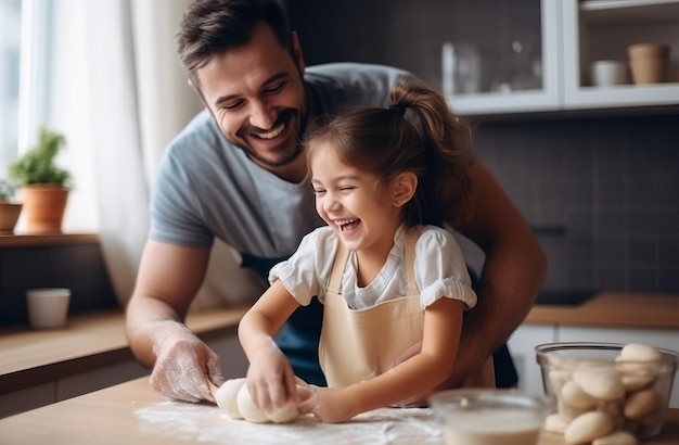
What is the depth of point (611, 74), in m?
2.438
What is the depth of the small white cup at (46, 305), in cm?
204.1
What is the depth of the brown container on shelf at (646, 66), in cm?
239.5
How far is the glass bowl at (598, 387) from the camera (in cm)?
92.7
